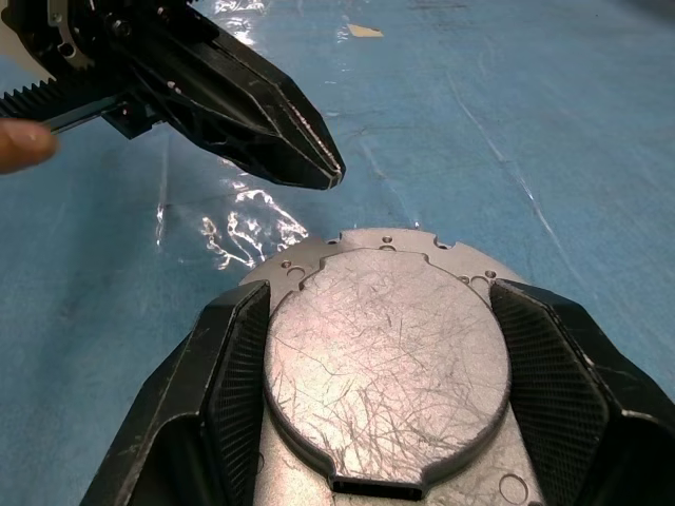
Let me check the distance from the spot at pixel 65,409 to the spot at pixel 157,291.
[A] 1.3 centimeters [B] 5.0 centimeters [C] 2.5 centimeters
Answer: B
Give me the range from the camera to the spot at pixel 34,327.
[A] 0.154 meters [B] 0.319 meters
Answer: A
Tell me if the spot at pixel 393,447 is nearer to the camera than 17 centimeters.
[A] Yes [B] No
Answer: A
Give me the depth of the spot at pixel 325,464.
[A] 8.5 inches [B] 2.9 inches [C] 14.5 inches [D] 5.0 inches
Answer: B
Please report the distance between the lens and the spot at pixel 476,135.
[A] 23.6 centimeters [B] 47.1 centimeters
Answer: A
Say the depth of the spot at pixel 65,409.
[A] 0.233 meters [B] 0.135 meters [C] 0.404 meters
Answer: B
